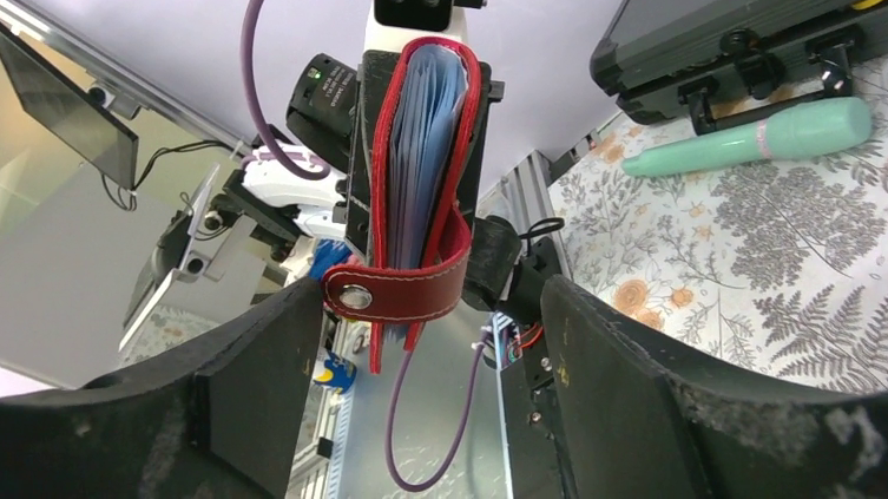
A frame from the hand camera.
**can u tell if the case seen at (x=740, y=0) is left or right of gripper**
right

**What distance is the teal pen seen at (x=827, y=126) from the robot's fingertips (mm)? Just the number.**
394

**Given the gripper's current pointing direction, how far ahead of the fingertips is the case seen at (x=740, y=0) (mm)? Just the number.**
345

